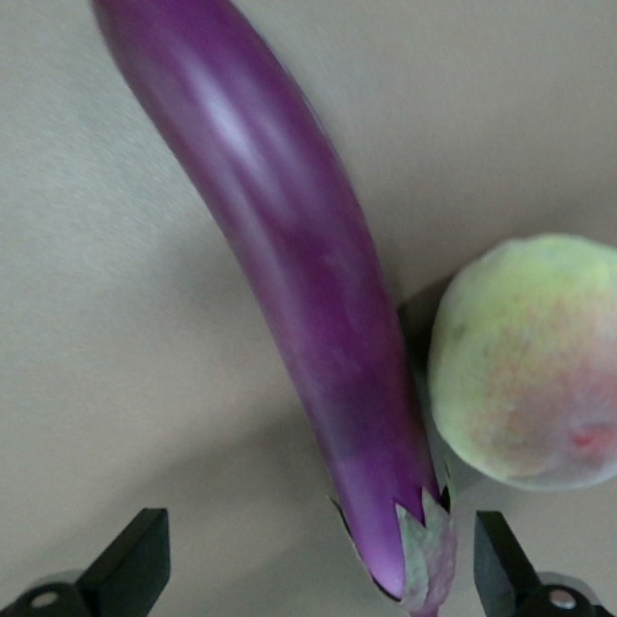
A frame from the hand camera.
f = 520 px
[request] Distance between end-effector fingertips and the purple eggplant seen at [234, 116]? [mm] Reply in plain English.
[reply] Straight-line range from the fingertips to the purple eggplant seen at [234, 116]: 122 millimeters.
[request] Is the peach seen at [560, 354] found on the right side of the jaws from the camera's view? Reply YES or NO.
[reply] YES
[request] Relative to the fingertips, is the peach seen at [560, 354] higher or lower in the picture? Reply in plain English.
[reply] In the picture, the peach seen at [560, 354] appears higher than the fingertips.
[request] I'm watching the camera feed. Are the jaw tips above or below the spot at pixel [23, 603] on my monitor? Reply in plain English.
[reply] The jaw tips appear above the spot at pixel [23, 603] in the image.
